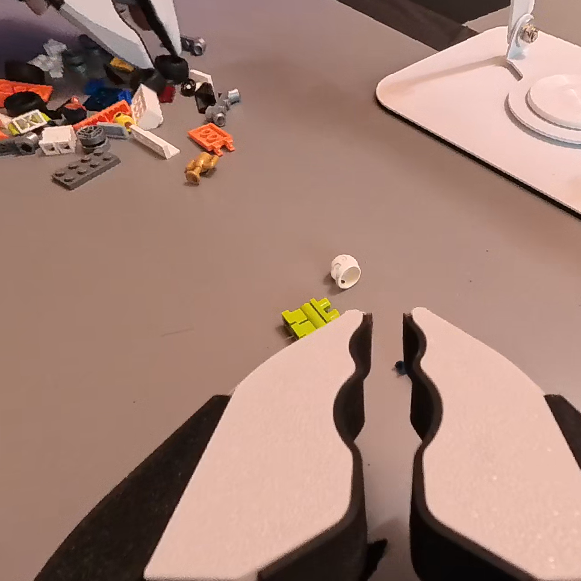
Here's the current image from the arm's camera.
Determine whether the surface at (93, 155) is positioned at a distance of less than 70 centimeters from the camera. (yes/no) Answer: yes
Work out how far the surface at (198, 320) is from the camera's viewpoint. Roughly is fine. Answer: Around 22 centimeters.
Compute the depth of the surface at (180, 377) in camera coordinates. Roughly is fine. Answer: Its depth is about 20 centimeters.
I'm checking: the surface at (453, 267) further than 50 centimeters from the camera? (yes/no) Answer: no
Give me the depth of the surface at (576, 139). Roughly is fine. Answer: It's 27 centimeters away.
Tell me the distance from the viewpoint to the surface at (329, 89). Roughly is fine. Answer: Roughly 35 centimeters.
